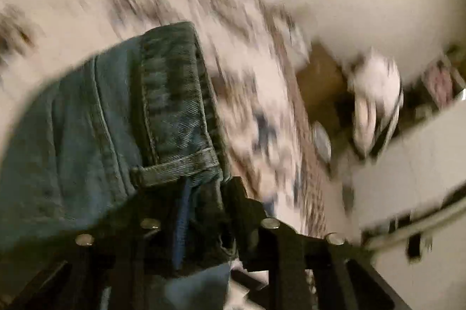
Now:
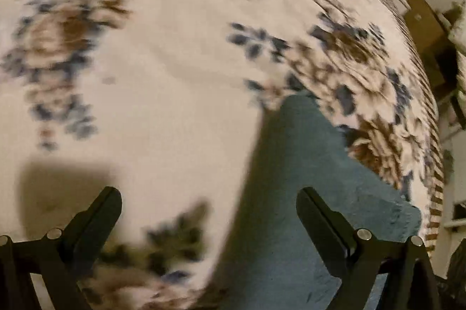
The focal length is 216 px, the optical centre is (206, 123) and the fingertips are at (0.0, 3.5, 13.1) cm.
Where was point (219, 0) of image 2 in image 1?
[103, 47]
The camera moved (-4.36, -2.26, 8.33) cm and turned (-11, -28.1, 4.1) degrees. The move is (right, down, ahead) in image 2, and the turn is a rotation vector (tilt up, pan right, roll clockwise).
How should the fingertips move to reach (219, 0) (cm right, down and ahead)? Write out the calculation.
In image 1: (103, 47)
Lens distortion: too large to triangulate
Depth ≈ 27.8 cm
Right of the camera ≈ 1.9 cm
Down from the camera ≈ -18.0 cm
From the fingertips = (right, down, depth) − fingertips = (1.9, -18.0, 27.8) − (0.0, 3.5, 13.1) = (1.9, -21.5, 14.7) cm
If I closed now, would that point be between the fingertips? no
